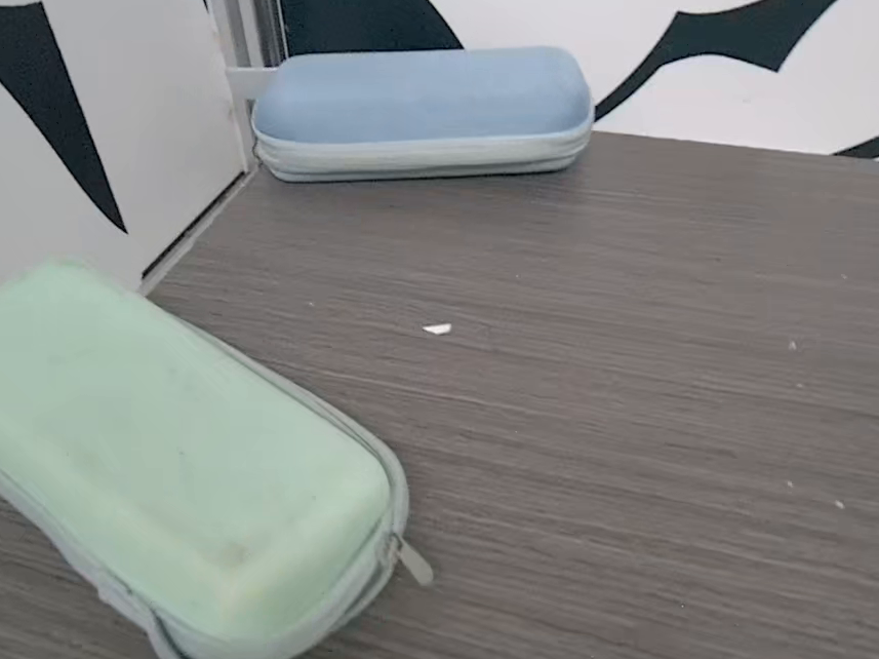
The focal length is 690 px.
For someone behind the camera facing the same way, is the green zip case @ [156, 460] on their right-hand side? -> no
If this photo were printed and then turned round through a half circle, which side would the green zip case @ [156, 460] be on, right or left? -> right
